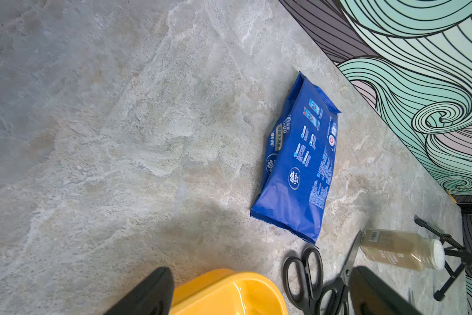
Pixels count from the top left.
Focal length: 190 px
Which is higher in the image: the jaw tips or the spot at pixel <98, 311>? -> In the image, the jaw tips appear higher than the spot at pixel <98, 311>.
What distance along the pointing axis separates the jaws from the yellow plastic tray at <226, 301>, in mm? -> 59 millimetres along the approach axis.
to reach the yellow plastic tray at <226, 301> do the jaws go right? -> no
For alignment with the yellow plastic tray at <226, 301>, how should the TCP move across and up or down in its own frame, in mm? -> You'd move 37 millimetres left and 124 millimetres down.
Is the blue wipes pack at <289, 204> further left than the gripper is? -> no
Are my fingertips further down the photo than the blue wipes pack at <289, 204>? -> Yes.
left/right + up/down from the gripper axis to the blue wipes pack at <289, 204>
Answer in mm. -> Go 38 millimetres right and 60 millimetres down.
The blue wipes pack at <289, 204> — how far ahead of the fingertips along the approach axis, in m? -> 0.137 metres or so.
